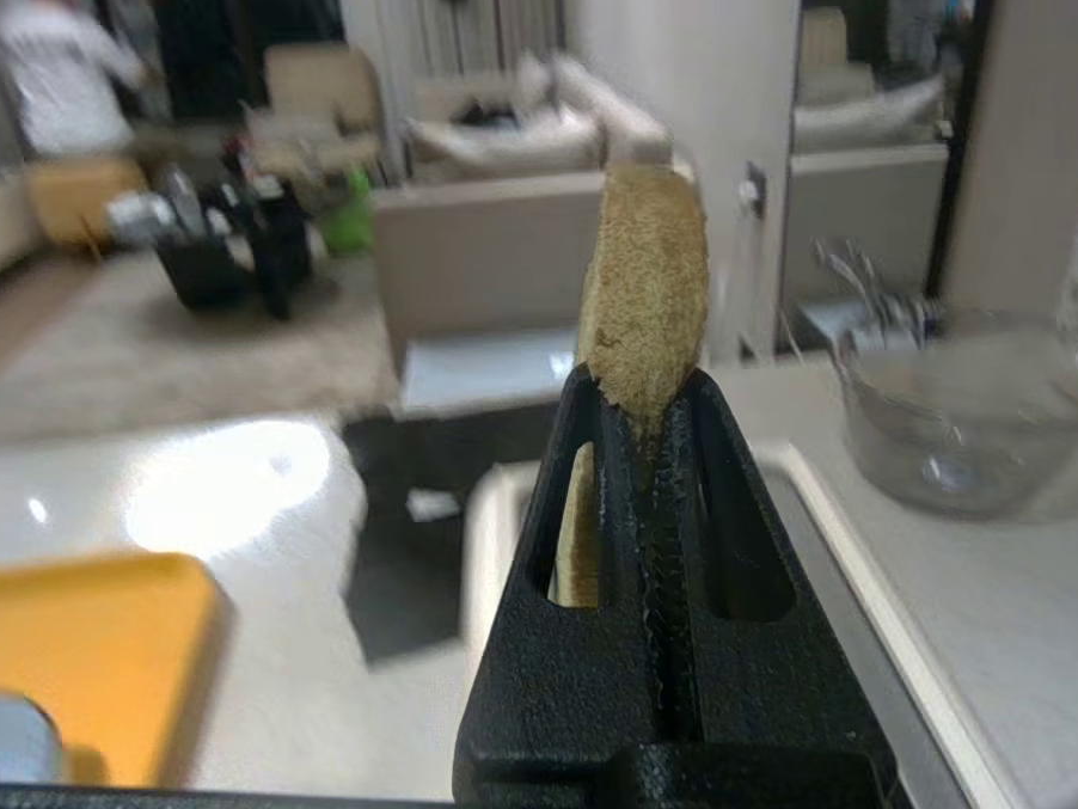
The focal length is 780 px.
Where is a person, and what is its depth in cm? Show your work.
Pixel: (63, 69)
Opposite edges: (15, 86), (132, 50)
Span in the image = sqrt((132 - 15)^2 + (86 - 50)^2) = 122 px
True span: about 48.5 cm
Depth = focal length * true span / span in the image = 780 * 48.5 / 122 = 310.1 cm
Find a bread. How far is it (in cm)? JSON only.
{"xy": [645, 273], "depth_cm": 12.0}
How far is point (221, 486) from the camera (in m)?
0.558
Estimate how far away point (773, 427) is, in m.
0.573
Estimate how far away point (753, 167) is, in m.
1.657
